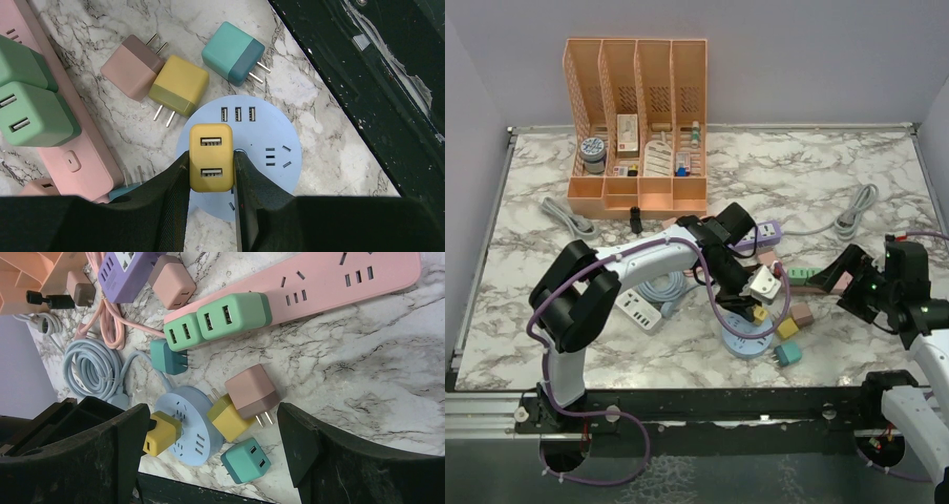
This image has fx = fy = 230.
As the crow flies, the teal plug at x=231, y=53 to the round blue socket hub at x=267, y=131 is 8 centimeters.
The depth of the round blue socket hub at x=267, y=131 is 20 centimeters.
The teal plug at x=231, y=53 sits 20 centimeters from the camera.
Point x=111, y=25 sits 23 centimeters from the camera.
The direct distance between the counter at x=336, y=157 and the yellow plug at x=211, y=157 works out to 15 centimeters.
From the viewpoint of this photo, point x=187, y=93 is 20 centimeters away.
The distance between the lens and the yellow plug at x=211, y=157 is 13 centimeters.
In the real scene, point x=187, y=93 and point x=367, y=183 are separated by 20 centimeters, point to point.
